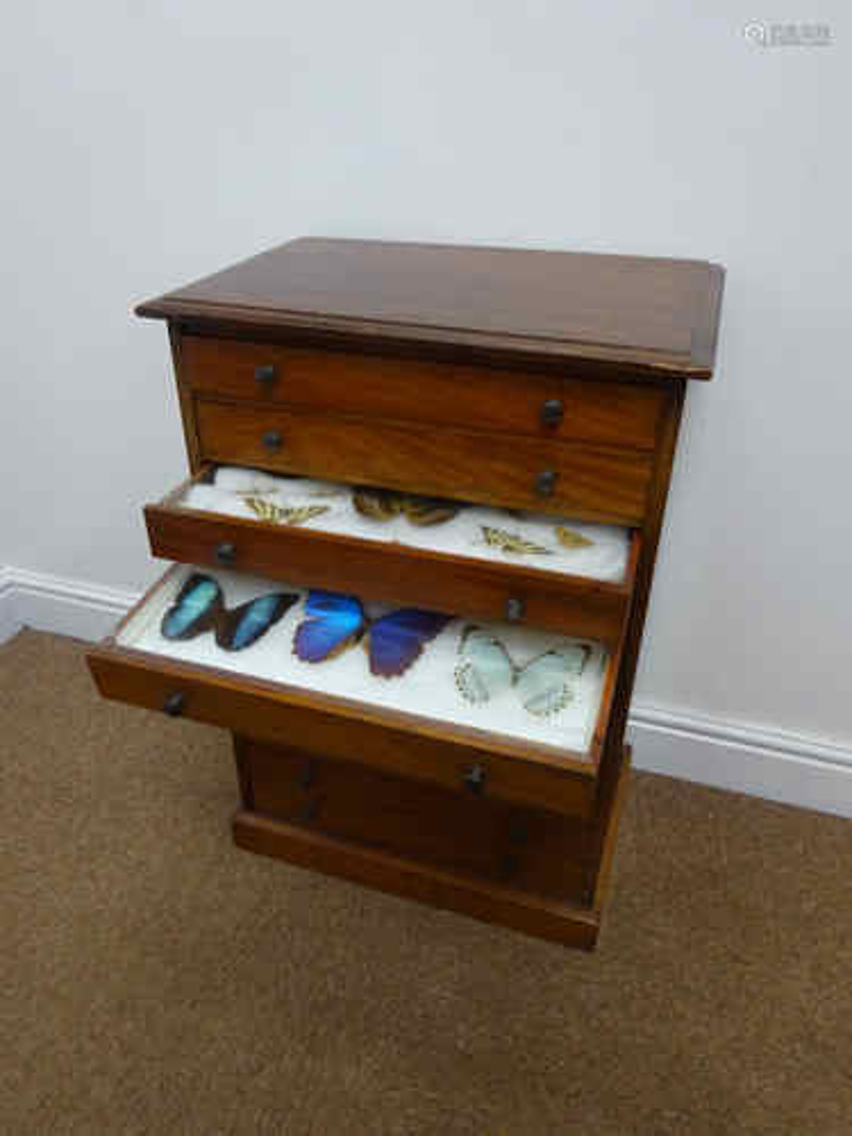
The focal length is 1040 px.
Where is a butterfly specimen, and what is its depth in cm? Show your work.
Location: (355, 625)
Edges: (298, 625), (435, 637)
Span in pixels = √((435 - 298)² + (637 - 625)²) = 138 px
Physical span ≈ 12.7 cm
Depth = focal length · physical span / span in pixels = 1040 · 12.7 / 138 = 95.7 cm
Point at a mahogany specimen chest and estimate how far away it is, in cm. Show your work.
Location: (444, 430)
Edges: (410, 894), (437, 246)
Span in pixels = √((437 - 410)² + (894 - 246)²) = 649 px
Physical span ≈ 57.7 cm
Depth = focal length · physical span / span in pixels = 1040 · 57.7 / 649 = 92.5 cm
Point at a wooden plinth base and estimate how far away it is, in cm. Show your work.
Location: (426, 841)
Edges: (244, 791), (603, 891)
Span in pixels = √((603 - 244)² + (891 - 791)²) = 373 px
Physical span ≈ 41.6 cm
Depth = focal length · physical span / span in pixels = 1040 · 41.6 / 373 = 116.0 cm
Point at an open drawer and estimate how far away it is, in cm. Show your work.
Location: (371, 703)
Edges: (94, 648), (603, 744)
Span in pixels = √((603 - 94)² + (744 - 648)²) = 518 px
Physical span ≈ 44.8 cm
Depth = focal length · physical span / span in pixels = 1040 · 44.8 / 518 = 89.9 cm
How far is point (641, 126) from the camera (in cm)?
100.7
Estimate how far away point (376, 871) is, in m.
1.194
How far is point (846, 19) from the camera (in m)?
0.919
